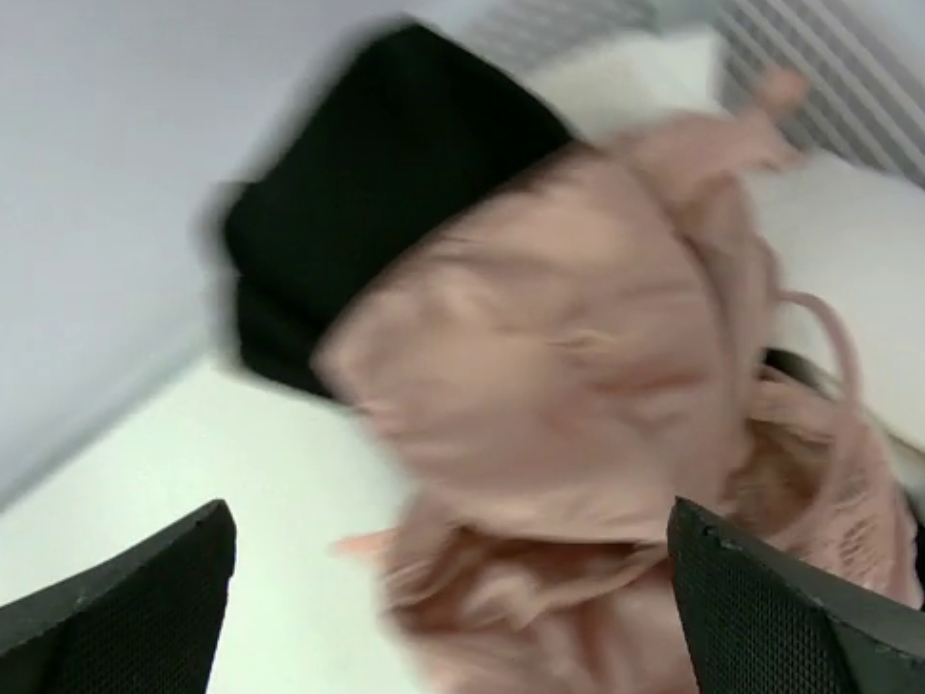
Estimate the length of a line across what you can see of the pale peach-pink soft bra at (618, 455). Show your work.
Actual size ≈ 15.8 cm
Edges: (403, 511), (858, 395)
Apparent size = √((858 - 403)² + (511 - 395)²) = 470 px
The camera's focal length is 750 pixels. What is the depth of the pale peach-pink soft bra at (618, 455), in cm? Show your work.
Depth = focal length × actual size / apparent size = 750 × 15.8 / 470 = 25.2 cm
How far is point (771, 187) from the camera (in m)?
0.27
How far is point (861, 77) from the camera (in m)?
0.30
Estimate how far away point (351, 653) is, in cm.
41.6
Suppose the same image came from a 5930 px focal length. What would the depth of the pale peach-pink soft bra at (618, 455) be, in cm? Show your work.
Depth = focal length × actual size / apparent size = 5930 × 15.8 / 470 = 199.3 cm
